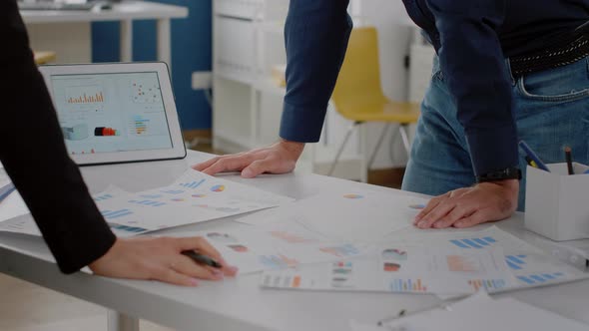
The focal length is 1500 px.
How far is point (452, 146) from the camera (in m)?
2.247
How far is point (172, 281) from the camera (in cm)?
169.1
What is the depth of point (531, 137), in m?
2.164
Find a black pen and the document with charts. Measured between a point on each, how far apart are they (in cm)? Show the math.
Black pen: at (202, 258), depth ≈ 172.3 cm
Document with charts: at (400, 271), depth ≈ 174.3 cm
Difference in the image plane ≈ 23.1 cm
Depth difference = 174.3 - 172.3 = 2.0 cm
Distance = sqrt(difference in the image plane^2 + depth difference^2) = sqrt(23.1^2 + 2.0^2) = 23.2 cm
